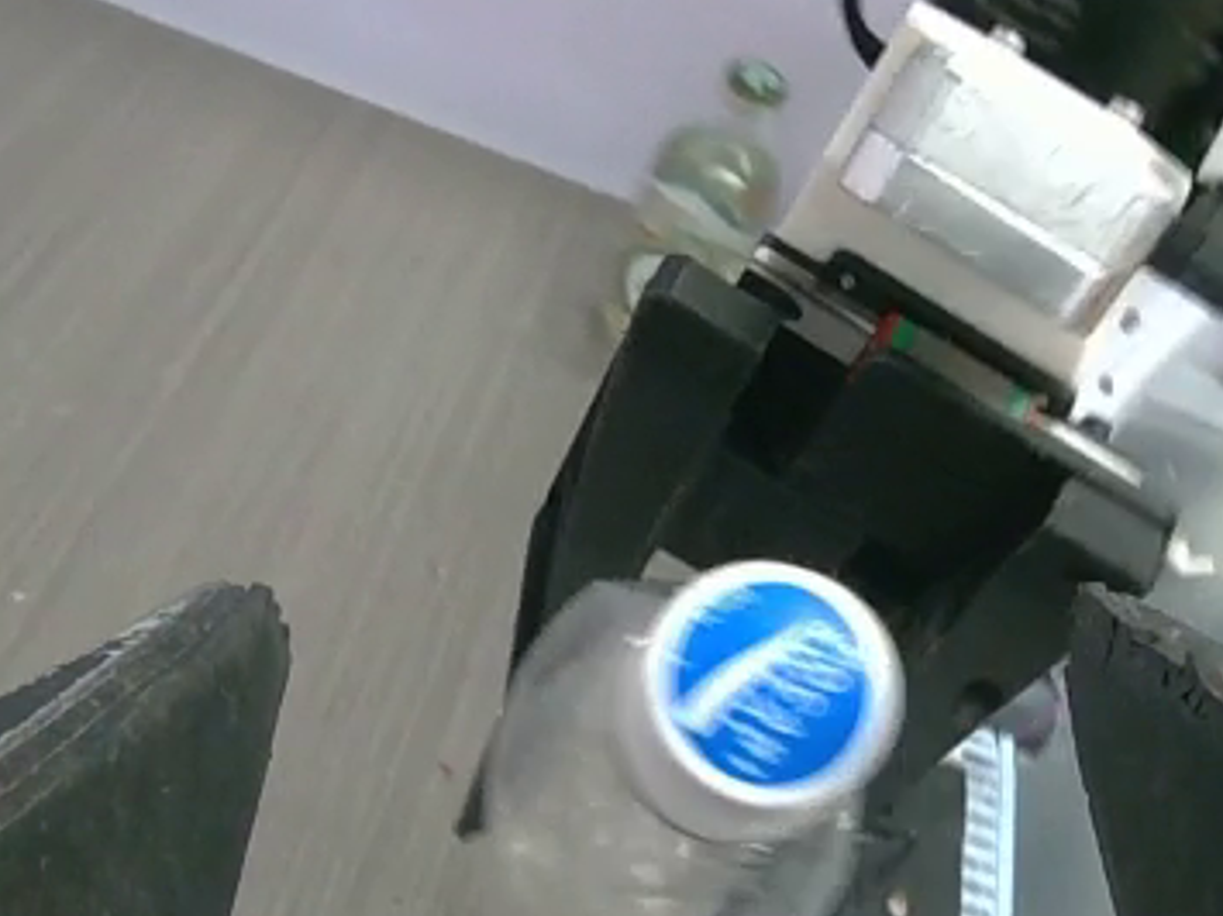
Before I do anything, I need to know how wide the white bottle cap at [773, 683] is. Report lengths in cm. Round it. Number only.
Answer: 3
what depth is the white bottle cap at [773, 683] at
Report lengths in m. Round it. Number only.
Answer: 0.15
